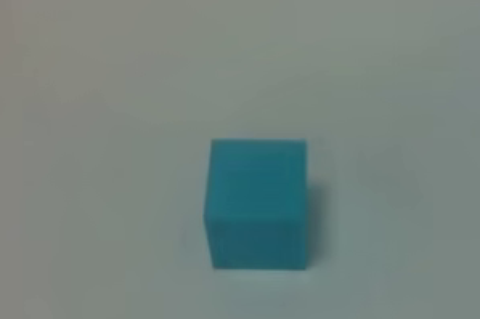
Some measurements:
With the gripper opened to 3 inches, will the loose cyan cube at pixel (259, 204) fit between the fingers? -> Yep
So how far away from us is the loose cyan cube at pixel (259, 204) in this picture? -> Roughly 14.1 inches
